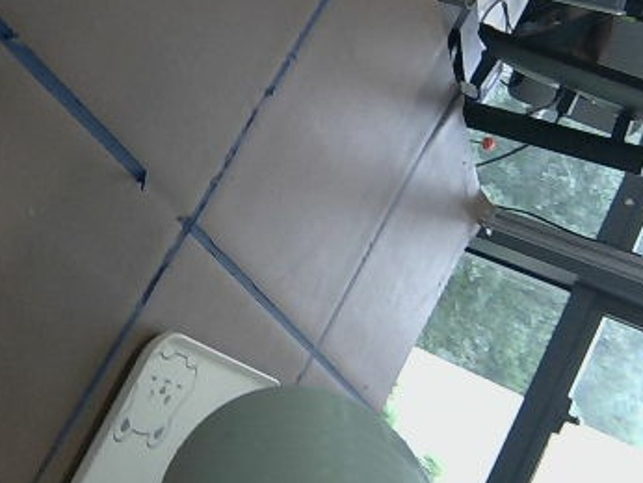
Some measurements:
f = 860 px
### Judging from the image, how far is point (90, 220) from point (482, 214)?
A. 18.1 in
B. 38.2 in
B

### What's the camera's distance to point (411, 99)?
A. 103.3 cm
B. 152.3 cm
A

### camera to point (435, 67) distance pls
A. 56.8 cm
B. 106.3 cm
B

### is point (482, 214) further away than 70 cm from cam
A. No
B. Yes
B

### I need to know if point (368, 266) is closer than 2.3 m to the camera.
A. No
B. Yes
B

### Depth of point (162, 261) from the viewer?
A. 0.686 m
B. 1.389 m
A

